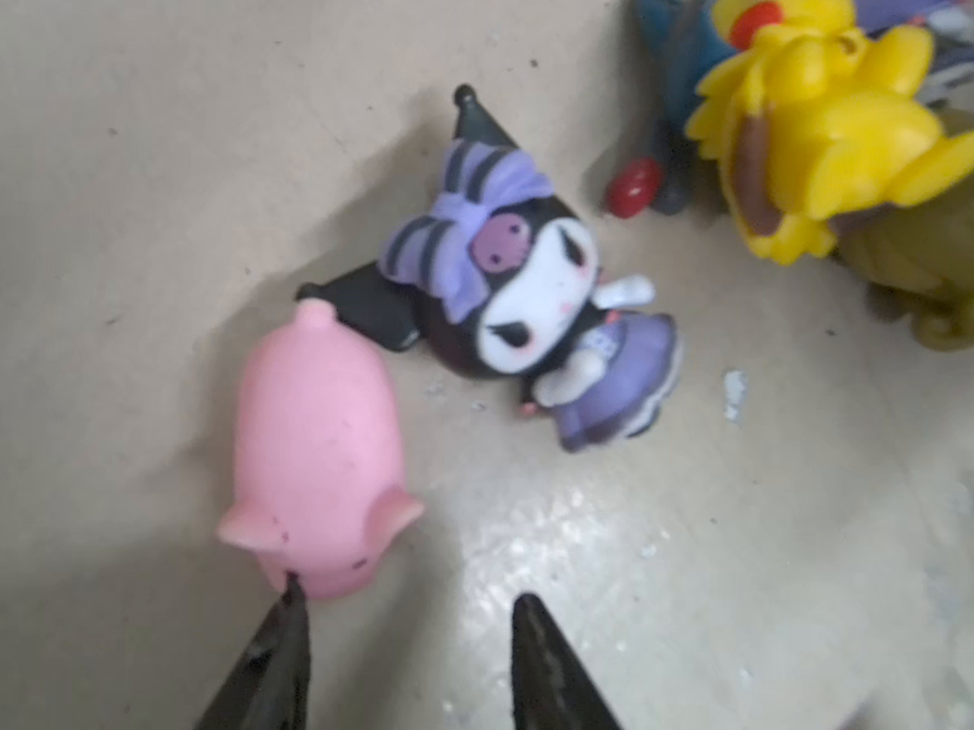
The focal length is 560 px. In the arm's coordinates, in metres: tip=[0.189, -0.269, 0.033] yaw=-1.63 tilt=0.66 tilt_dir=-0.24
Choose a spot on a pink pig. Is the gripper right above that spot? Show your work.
Pink pig: at (319, 511)
Spot straight below the gripper: (392, 593)
Error right in the image ≈ -0.015 m
Error up in the image ≈ 0.019 m
Image right, in the arm's axes = (cos(yaw), sin(yaw)) = (cos(-1.63), sin(-1.63)) = (-0.059, -0.998)
Image up, in the arm's axes = (-sin(yaw), cos(yaw)) = (0.998, -0.059)
Move = error right · image right + error up · image up = -0.015 · (-0.059, -0.998) + 0.019 · (0.998, -0.059) = (0.020, 0.014) m
Goal = tip + move = (0.189, -0.269) + (0.020, 0.014) = (0.209, -0.255) m
Distance to move = √(0.020² + 0.014²) = 0.024 m
Lined up (within 0.02 m)? 0.024 ≥ 0.02, so no
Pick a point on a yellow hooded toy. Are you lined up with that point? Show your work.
Yellow hooded toy: at (817, 131)
Spot straight below the gripper: (392, 593)
Error right in the image ≈ 0.066 m
Error up in the image ≈ 0.077 m
Image right, in the arm's axes = (cos(yaw), sin(yaw)) = (cos(-1.63), sin(-1.63)) = (-0.059, -0.998)
Image up, in the arm's axes = (-sin(yaw), cos(yaw)) = (0.998, -0.059)
Move = error right · image right + error up · image up = 0.066 · (-0.059, -0.998) + 0.077 · (0.998, -0.059) = (0.073, -0.070) m
Goal = tip + move = (0.189, -0.269) + (0.073, -0.070) = (0.262, -0.339) m
Distance to move = √(0.073² + (-0.070)²) = 0.101 m
Lined up (within 0.02 m)? 0.101 ≥ 0.02, so no
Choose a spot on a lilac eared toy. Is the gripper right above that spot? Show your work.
Lilac eared toy: at (479, 279)
Spot straight below the gripper: (392, 593)
Error right in the image ≈ 0.010 m
Error up in the image ≈ 0.055 m
Image right, in the arm's axes = (cos(yaw), sin(yaw)) = (cos(-1.63), sin(-1.63)) = (-0.059, -0.998)
Image up, in the arm's axes = (-sin(yaw), cos(yaw)) = (0.998, -0.059)
Move = error right · image right + error up · image up = 0.010 · (-0.059, -0.998) + 0.055 · (0.998, -0.059) = (0.054, -0.013) m
Goal = tip + move = (0.189, -0.269) + (0.054, -0.013) = (0.243, -0.282) m
Distance to move = √(0.054² + (-0.013)²) = 0.056 m
Lined up (within 0.02 m)? 0.056 ≥ 0.02, so no
